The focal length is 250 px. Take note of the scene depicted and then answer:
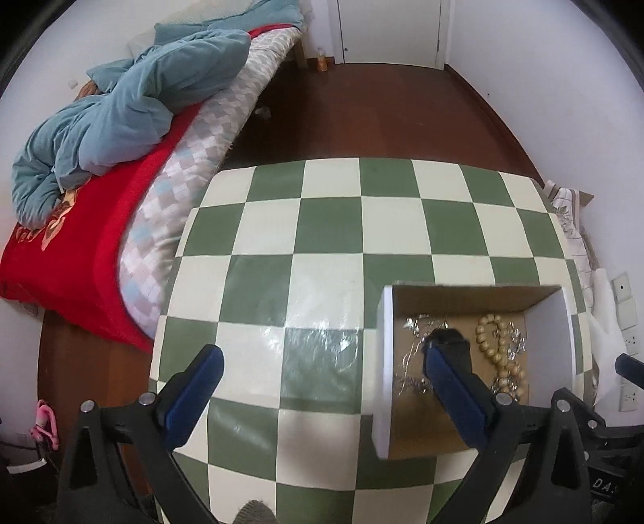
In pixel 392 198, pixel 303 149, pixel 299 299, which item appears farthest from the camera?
pixel 303 149

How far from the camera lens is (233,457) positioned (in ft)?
0.61

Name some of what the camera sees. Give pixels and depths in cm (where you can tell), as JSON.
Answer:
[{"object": "watch", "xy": [447, 336], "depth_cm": 18.1}, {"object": "white door", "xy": [388, 28]}, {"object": "bed", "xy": [81, 241]}, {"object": "bracelet", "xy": [497, 346]}]

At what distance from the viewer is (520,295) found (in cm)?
17.0

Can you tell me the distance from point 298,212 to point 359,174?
9.9cm

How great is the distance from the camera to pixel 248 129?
1146mm

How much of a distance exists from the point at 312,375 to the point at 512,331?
0.708 feet

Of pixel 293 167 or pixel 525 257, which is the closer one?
pixel 525 257

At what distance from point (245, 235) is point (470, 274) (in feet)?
0.87

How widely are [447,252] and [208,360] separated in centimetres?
25.3

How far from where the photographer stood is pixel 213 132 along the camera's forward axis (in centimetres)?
42.0

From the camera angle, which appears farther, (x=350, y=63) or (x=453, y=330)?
(x=350, y=63)

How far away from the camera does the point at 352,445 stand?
18.4cm

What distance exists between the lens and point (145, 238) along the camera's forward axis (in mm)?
296

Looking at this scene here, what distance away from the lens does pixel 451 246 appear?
25.4cm

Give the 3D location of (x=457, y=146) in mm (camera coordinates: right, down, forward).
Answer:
(650, -617, 955)

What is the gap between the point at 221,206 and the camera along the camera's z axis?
0.31 m

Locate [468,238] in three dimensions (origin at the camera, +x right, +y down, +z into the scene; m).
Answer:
(0.172, -0.042, 0.255)
